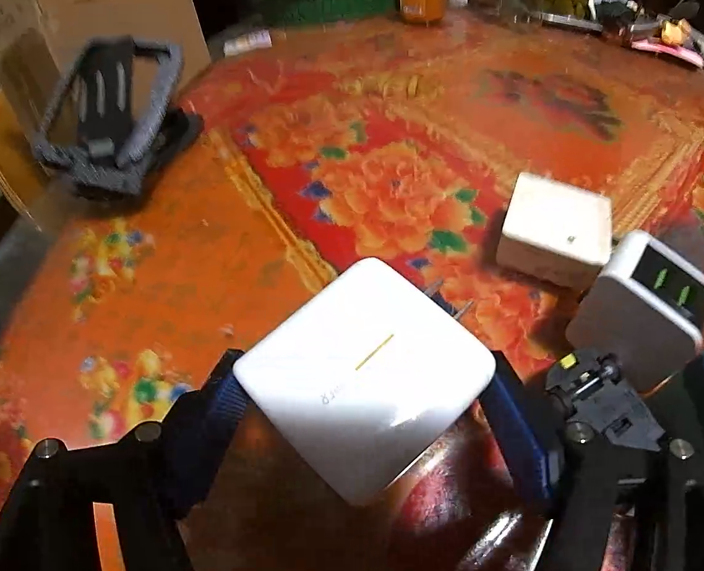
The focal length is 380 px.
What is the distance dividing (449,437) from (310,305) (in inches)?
2.83

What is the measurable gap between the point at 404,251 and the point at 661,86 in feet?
1.329

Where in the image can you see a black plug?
(701, 400)

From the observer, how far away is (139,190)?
0.700 ft

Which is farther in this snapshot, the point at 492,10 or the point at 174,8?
the point at 492,10

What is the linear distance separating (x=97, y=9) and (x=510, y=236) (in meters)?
0.353

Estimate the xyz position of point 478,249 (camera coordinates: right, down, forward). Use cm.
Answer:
(6.2, -1.7, 17.8)

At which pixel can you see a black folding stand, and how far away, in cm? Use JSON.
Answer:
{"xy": [112, 113], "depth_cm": 21.1}

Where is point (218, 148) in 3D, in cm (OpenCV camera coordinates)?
(-10.3, -10.2, 26.3)

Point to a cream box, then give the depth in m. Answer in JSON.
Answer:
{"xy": [555, 230], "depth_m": 0.144}

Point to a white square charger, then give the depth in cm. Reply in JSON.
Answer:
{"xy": [366, 376], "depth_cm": 9.8}

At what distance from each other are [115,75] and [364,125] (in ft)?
0.623

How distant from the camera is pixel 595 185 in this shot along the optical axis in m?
0.197

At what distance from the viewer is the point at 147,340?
0.549 ft

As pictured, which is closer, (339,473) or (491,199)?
(339,473)

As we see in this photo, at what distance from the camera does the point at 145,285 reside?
18.9 cm

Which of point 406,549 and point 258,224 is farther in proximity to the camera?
point 258,224

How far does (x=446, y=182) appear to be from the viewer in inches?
8.28

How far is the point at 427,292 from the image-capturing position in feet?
0.549

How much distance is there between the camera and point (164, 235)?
0.211 metres

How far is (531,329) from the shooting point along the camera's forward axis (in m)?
0.150
